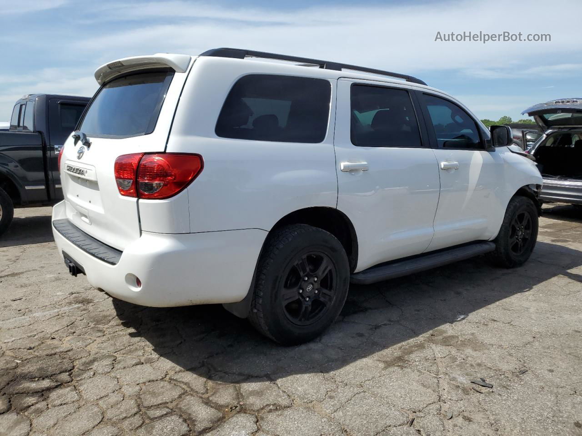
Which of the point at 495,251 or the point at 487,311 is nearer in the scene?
the point at 487,311

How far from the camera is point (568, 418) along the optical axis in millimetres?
2424

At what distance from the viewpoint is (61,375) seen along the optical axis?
9.04 ft

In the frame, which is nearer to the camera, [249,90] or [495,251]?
[249,90]

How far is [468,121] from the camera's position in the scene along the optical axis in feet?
14.7

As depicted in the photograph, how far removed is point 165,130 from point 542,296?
139 inches

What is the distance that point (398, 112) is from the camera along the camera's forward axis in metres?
3.81

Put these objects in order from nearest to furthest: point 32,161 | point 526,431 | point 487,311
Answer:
1. point 526,431
2. point 487,311
3. point 32,161

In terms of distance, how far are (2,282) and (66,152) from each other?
173 cm

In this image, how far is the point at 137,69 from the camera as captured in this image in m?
3.07

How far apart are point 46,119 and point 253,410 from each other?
18.9 feet

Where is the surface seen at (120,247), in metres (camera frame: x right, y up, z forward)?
(-0.98, -0.17, 2.75)

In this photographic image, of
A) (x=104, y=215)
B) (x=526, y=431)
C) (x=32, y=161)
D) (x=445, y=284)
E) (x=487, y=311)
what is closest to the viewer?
(x=526, y=431)

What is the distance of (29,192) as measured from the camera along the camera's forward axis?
20.7 ft

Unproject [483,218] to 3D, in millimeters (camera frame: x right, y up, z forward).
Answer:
(1796, -2, 4441)

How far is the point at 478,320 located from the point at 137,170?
2.72m

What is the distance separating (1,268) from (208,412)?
3.60 meters

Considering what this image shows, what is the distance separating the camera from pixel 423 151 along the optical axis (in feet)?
12.6

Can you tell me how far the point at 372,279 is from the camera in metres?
3.48

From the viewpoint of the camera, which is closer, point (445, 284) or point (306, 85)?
point (306, 85)

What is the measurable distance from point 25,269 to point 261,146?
132 inches

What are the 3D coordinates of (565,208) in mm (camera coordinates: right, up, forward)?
(5619, 200, 9734)

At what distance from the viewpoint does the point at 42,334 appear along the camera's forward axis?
330cm
